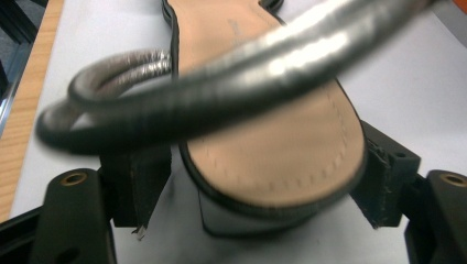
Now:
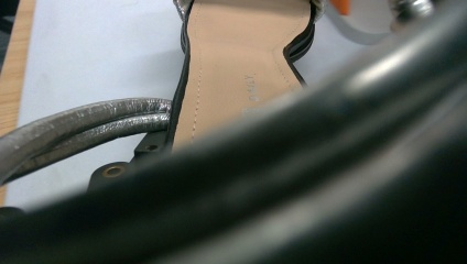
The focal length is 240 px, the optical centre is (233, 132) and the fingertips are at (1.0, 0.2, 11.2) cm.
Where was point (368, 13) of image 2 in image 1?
out of view
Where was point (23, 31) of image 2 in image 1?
[48, 31]
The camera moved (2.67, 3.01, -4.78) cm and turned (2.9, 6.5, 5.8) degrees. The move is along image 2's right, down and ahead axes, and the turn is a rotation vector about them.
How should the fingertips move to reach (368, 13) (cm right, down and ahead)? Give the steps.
Same point in image 1: out of view, so can't triangulate
Depth ≈ 23.2 cm
Right of the camera ≈ 13.2 cm
Down from the camera ≈ -11.6 cm
From the fingertips = (right, down, depth) - fingertips = (13.2, -11.6, 23.2) - (1.0, 0.2, 11.2) = (12.2, -11.8, 12.0) cm
Between the fingers? no
